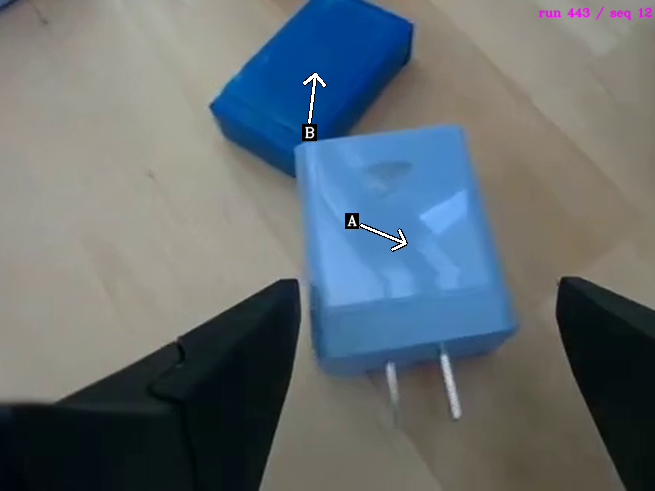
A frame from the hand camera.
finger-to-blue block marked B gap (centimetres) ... 8
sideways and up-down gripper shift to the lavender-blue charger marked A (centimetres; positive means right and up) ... -1, 1
